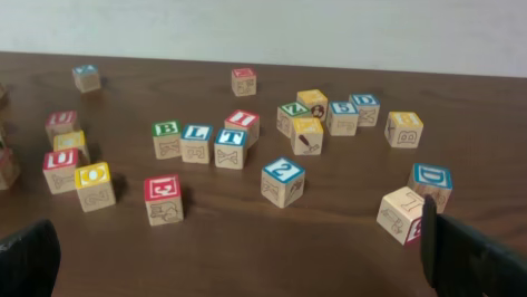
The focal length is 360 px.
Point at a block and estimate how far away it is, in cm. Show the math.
Location: (163, 188)
Opposite edges: (160, 176), (166, 223)
Span in the image = sqrt((166 - 160)^2 + (223 - 176)^2) = 47 px
True span ≈ 4.1 cm
Depth = focal length * true span / span in the image = 360 * 4.1 / 47 = 31.4 cm
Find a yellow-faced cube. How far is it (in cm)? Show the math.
Location: (402, 128)
Opposite edges: (403, 112), (403, 147)
Span in the image = 147 - 112 = 35 px
True span ≈ 4.1 cm
Depth = focal length * true span / span in the image = 360 * 4.1 / 35 = 42.2 cm
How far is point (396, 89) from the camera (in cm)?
53.7
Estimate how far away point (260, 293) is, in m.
0.261
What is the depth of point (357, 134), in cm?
43.6
